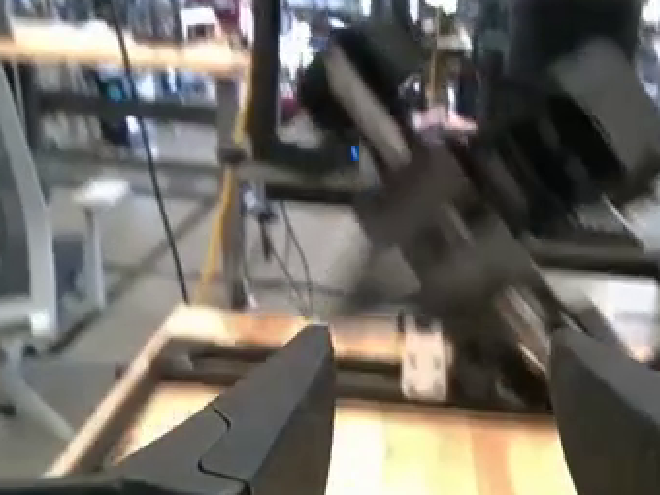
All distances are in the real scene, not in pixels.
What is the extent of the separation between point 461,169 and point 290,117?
2.731 ft

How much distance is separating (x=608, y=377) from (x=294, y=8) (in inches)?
39.53

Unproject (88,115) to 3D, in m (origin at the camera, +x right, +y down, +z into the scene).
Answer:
(-1.143, -0.631, 3.138)

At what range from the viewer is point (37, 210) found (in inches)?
62.45

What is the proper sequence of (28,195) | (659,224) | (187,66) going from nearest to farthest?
(659,224) < (28,195) < (187,66)

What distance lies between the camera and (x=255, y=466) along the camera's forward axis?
6.2 cm

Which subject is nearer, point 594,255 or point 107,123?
point 594,255

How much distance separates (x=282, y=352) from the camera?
0.095m

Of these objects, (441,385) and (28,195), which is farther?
(28,195)

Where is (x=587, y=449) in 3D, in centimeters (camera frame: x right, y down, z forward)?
(3.7, 2.9, 8.8)

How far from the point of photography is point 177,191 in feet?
10.561

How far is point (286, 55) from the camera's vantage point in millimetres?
1031

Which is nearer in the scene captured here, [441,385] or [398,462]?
[398,462]

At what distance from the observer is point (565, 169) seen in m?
0.249

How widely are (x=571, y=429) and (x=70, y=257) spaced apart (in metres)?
1.836

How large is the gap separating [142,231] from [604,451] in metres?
3.395

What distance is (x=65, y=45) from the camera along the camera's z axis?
2.472m

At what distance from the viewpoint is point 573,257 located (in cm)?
98.3

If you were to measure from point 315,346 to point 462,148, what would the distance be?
18.5 centimetres

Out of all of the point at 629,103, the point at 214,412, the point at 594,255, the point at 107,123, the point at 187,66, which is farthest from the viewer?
the point at 107,123

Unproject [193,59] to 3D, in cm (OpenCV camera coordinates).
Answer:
(-50.2, -70.3, 241.4)

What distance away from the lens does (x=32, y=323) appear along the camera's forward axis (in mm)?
1625

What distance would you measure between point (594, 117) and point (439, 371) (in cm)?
54.6
